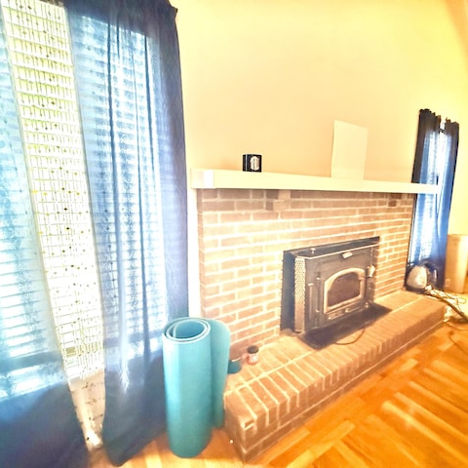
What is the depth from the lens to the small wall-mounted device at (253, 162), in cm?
124.3
